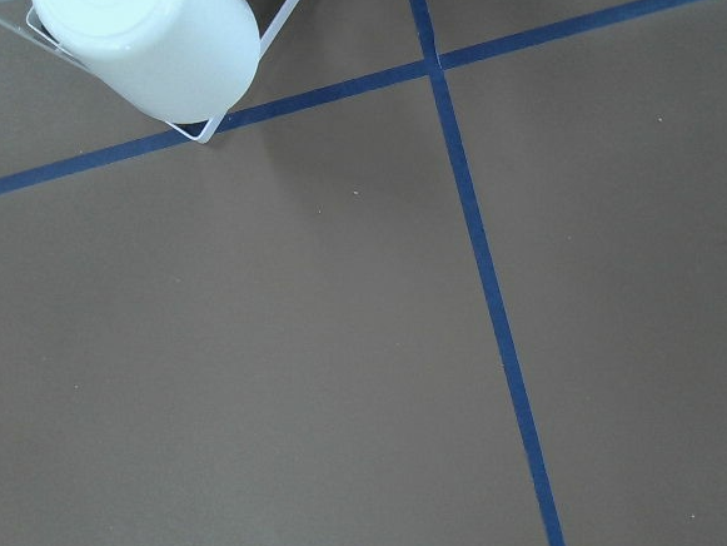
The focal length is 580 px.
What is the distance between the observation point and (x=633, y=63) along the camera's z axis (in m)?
0.35

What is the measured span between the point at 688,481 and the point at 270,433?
0.27m

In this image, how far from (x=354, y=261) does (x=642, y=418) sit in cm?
20.8

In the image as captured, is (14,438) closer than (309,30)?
No

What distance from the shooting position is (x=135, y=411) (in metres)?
0.39

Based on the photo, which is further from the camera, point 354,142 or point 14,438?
point 14,438

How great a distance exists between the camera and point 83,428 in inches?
15.31

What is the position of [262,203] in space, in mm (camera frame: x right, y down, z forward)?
(-65, -44, 372)

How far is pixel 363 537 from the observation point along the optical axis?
15.04 inches

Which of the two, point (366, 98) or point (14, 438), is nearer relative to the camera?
point (366, 98)

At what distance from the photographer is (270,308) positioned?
1.235ft

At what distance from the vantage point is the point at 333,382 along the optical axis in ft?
1.24

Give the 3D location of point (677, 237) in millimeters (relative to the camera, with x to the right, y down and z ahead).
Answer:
(196, -22, 358)

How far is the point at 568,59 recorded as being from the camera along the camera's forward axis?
0.35 metres

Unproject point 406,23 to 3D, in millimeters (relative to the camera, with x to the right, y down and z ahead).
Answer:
(26, -155, 360)

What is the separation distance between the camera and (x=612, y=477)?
0.37 metres

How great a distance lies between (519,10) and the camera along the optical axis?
1.166 feet

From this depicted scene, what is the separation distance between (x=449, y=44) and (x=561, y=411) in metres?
0.24

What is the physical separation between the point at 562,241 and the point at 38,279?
0.34 metres

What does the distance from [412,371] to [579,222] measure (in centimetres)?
14.1

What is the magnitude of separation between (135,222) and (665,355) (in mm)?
347
